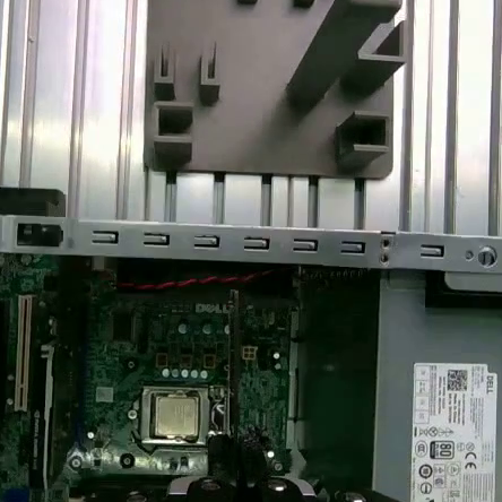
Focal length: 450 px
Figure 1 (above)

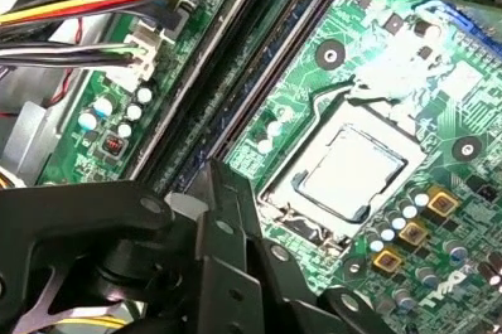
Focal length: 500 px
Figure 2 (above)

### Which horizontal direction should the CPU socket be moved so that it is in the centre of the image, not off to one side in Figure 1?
right

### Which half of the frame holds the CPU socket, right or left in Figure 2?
right

